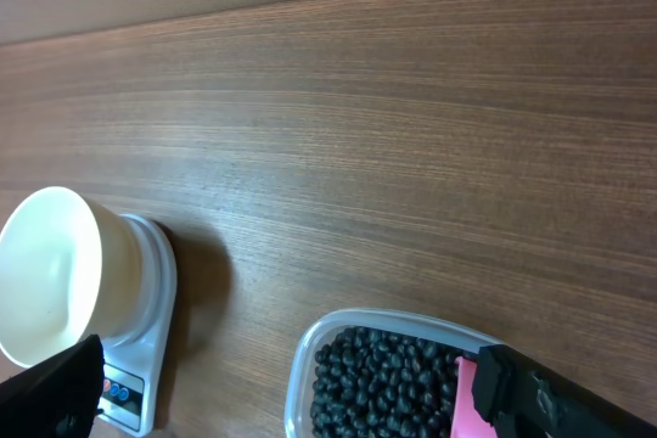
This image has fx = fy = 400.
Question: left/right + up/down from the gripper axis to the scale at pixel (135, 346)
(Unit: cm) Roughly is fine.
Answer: Left 16 centimeters, down 21 centimeters.

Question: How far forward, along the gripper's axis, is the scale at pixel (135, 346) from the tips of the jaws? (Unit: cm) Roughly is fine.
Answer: 24 centimeters.

